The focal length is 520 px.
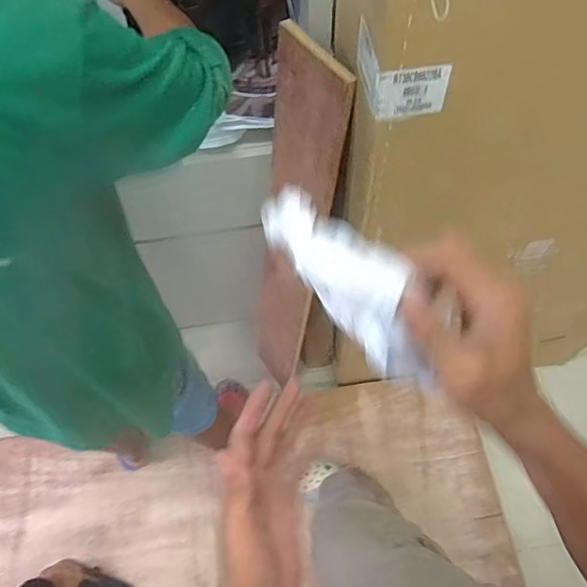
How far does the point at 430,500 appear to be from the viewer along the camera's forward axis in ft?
4.923

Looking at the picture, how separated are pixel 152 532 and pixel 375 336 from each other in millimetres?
1337

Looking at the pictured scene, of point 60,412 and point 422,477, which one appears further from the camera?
point 422,477

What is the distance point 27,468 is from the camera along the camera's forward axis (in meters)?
1.509

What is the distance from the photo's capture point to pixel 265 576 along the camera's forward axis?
0.419 m

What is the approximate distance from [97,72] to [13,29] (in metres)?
0.069

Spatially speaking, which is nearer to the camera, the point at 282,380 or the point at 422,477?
the point at 422,477

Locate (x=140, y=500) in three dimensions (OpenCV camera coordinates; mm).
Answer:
(-432, 585, 1474)

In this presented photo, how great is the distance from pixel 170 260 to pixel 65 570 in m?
0.908

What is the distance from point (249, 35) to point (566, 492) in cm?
99.5

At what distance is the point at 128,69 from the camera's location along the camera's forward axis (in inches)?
18.08

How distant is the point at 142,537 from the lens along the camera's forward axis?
143.5 cm

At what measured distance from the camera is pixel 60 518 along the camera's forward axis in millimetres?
1451

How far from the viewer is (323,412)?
1.573 metres

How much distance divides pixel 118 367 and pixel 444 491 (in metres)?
1.149

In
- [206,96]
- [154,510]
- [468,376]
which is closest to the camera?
[468,376]

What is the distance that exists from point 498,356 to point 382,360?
0.077 m

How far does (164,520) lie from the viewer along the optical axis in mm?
1457

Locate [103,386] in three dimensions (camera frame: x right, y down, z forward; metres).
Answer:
(-0.240, 0.117, 0.658)

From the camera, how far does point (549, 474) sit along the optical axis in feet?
1.241

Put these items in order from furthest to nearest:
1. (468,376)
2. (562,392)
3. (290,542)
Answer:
(562,392), (290,542), (468,376)

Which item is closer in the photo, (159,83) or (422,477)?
(159,83)

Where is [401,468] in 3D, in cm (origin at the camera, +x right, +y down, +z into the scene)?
(31.4, 51.0, 152.9)
